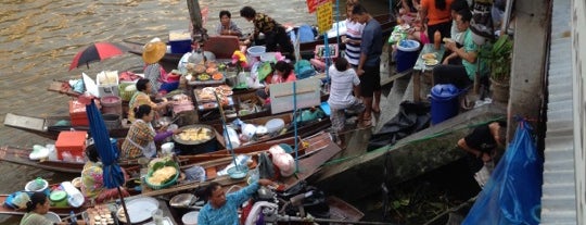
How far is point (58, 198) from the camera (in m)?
9.05
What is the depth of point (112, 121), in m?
10.83
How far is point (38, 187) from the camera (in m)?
9.46
